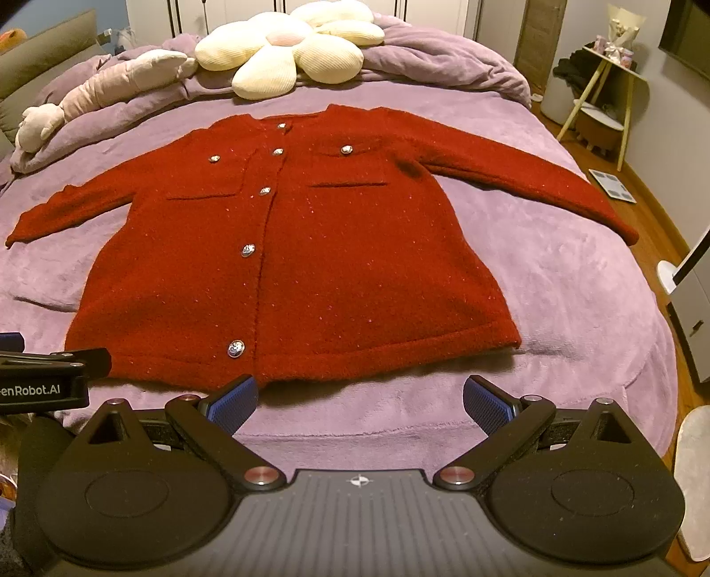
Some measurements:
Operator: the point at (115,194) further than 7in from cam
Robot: Yes
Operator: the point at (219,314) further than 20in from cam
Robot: No
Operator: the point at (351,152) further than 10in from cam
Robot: Yes
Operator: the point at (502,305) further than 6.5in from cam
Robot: Yes
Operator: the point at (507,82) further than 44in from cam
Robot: No
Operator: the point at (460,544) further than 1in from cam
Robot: Yes
